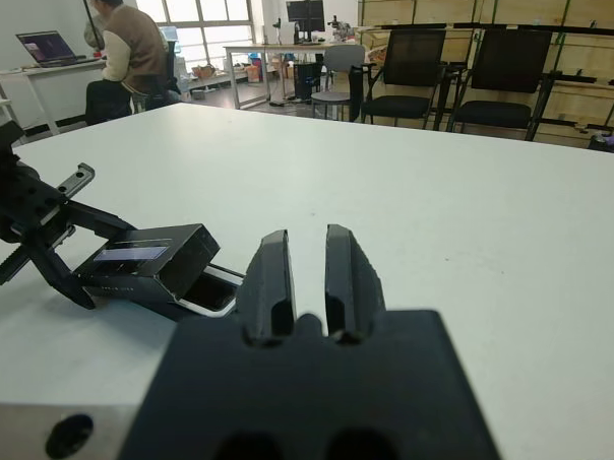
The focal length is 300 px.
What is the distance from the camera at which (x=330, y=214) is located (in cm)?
35.5

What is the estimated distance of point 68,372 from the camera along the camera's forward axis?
199 mm

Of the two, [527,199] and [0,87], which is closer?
[527,199]

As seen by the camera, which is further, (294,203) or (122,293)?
(294,203)

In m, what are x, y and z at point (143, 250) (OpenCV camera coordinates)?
(-0.122, 0.015, 0.229)

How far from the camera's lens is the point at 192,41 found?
423.3cm

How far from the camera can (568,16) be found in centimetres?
194.1

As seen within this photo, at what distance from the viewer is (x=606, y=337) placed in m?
0.199

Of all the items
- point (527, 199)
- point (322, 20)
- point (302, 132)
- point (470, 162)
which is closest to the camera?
point (527, 199)

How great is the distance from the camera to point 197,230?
22.4cm

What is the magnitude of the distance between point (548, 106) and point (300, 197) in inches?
107.37

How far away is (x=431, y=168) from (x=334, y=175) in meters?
0.146

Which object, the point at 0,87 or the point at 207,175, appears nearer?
the point at 207,175

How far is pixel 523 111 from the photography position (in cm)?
207.4

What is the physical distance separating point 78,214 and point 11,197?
0.141 feet

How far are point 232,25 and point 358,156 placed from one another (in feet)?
16.719

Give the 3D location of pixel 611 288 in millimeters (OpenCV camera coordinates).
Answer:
(254, 49, 237)

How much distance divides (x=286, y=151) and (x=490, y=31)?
2433 millimetres

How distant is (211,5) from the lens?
168.26 inches

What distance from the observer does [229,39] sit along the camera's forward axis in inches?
182.14

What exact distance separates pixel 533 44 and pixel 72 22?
4.010 m

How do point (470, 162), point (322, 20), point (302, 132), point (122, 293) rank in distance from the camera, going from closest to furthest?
point (122, 293) < point (470, 162) < point (302, 132) < point (322, 20)

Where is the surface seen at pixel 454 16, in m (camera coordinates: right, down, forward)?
(1.131, -1.631, 2.343)
